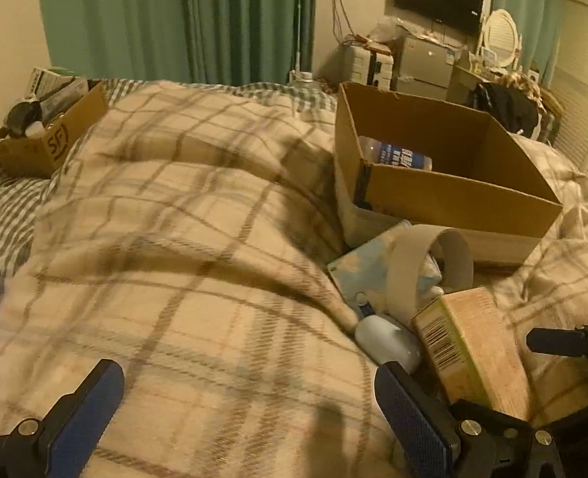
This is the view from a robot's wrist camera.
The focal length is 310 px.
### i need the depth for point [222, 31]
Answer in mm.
Around 1862 millimeters.

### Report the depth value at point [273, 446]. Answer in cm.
Around 9.2 centimeters.

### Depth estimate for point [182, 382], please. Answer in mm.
Around 103 millimeters.

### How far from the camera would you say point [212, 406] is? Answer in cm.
Around 9.8 centimeters.

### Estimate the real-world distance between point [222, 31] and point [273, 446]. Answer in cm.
Around 246.5 centimeters.

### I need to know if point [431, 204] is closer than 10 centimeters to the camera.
No.

